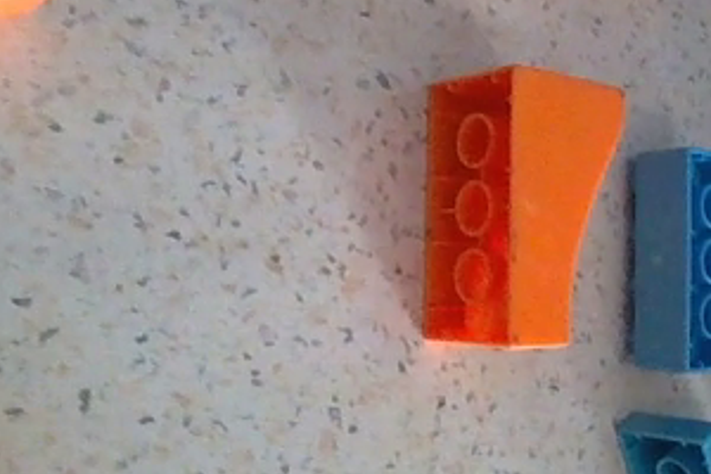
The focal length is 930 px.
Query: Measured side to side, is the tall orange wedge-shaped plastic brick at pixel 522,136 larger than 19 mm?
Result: Yes.
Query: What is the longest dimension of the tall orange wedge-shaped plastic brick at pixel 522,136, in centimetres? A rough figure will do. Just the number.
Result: 6
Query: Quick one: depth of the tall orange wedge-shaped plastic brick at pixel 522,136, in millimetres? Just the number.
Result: 208
